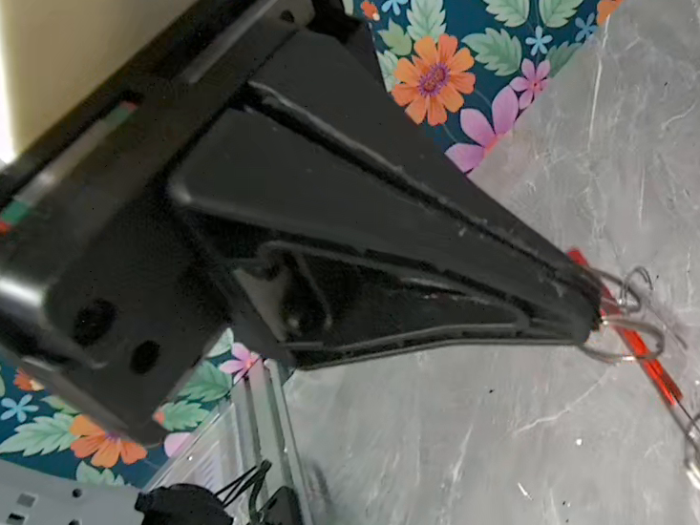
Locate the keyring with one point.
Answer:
(648, 363)

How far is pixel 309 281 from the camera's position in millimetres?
151

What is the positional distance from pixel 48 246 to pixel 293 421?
2.034 ft

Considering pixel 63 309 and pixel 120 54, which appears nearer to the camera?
pixel 63 309

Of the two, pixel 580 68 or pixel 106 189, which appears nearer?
pixel 106 189

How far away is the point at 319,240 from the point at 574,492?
35.1cm

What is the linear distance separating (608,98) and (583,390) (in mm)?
302

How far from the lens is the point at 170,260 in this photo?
5.50 inches

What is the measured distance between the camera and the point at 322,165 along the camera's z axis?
13.0 cm

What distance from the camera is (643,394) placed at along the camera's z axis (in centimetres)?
40.2

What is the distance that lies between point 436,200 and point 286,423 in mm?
625

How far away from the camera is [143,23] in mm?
145

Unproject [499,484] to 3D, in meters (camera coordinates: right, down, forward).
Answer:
(0.108, 0.152, 0.464)

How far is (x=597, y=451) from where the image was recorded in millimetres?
411

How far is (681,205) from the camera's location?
0.455 m

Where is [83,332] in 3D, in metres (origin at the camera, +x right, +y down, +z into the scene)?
(-0.041, 0.011, 0.132)

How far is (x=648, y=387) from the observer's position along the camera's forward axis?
1.318 feet

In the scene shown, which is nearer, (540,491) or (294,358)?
(294,358)
